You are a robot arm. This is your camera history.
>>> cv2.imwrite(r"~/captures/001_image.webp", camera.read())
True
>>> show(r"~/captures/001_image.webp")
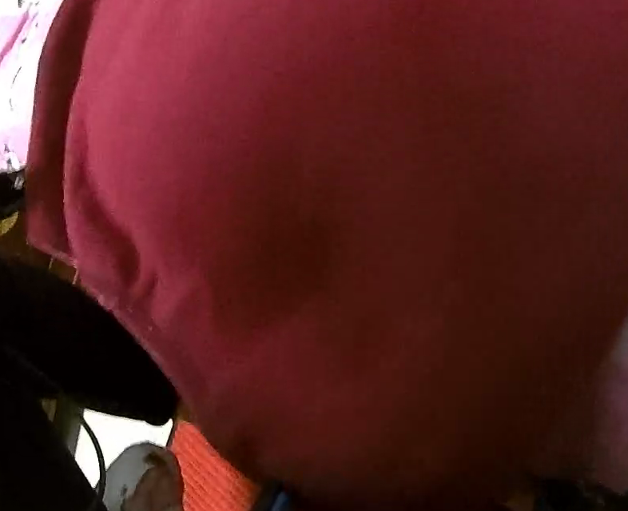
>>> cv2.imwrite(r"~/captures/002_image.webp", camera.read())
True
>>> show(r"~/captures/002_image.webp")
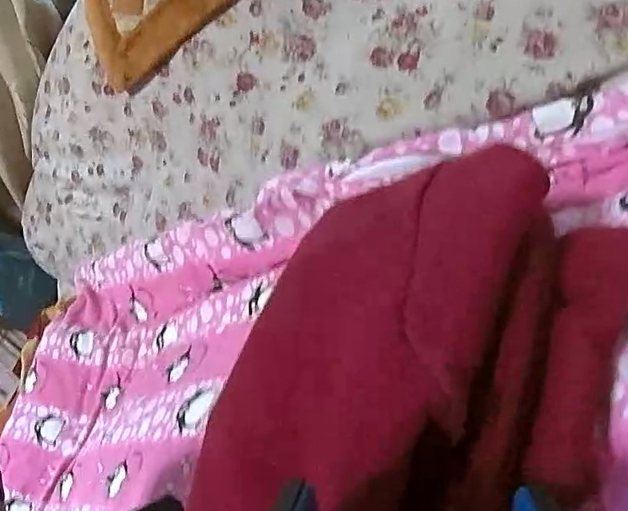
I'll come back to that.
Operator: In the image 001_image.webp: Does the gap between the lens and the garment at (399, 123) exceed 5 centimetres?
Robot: yes
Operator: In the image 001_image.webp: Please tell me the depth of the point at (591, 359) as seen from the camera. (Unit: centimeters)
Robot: 7.9 centimetres
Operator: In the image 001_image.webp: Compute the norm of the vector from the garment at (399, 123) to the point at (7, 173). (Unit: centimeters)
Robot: 23.0 centimetres
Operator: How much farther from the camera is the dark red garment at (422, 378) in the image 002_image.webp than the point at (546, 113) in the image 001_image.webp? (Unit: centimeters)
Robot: 8.8 centimetres
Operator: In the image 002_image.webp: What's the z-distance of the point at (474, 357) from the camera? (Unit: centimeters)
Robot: 16.6 centimetres
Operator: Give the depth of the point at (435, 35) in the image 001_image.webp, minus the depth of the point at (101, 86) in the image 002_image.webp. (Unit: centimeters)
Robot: -55.9 centimetres
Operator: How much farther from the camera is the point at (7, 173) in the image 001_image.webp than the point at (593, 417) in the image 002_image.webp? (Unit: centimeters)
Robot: 7.2 centimetres
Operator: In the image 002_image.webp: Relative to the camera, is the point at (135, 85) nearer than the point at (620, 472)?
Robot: no
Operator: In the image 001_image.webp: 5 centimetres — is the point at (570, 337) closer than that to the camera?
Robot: no
